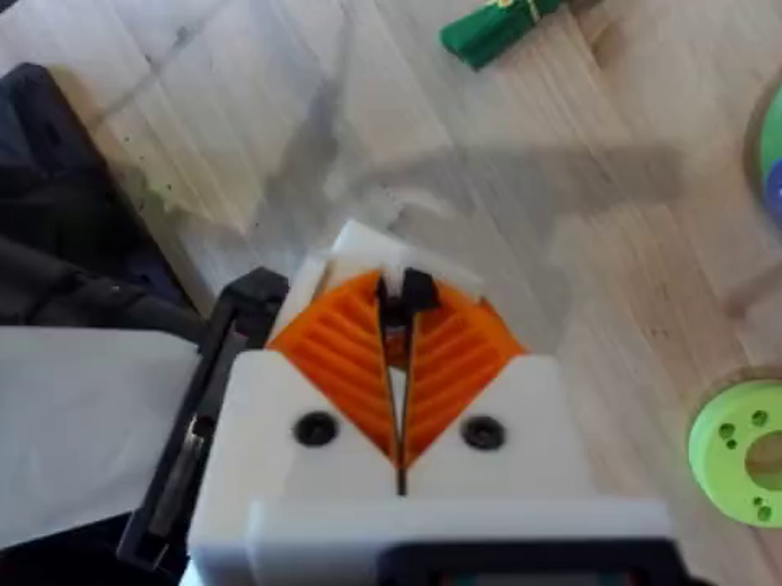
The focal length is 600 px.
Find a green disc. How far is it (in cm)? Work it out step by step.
Position in the image: (779, 497)
Endpoints: (773, 381), (773, 526)
Span in the image = 526 - 381 = 145 px
Real span ≈ 8.8 cm
Depth = focal length × real span / span in the image = 600 × 8.8 / 145 = 36.4 cm
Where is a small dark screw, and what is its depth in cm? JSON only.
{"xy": [316, 430], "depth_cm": 13.9}
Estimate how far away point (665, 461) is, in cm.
37.8
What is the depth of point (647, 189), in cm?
35.5
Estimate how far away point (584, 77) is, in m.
0.350
